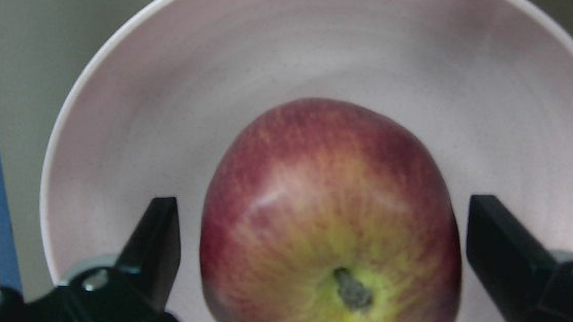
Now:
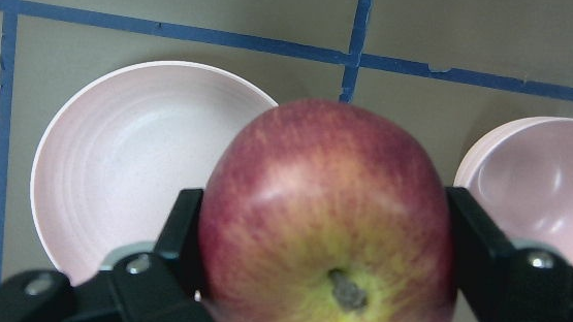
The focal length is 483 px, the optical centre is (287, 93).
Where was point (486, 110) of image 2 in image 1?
out of view
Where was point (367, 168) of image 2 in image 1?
moved
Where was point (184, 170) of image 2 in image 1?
hidden
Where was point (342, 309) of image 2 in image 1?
moved
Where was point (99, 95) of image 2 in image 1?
[146, 50]
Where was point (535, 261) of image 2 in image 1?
on the gripper
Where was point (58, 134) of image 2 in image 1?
[77, 140]
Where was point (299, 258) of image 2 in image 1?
moved
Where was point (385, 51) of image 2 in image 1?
out of view
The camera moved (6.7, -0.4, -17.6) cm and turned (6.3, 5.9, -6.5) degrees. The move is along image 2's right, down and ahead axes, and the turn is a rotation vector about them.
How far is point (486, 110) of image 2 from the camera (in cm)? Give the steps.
In image 1: out of view, so can't triangulate
Estimated depth ≈ 35.4 cm
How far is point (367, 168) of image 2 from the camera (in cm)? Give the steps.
In image 1: it moved, so can't triangulate
Estimated depth ≈ 12.3 cm
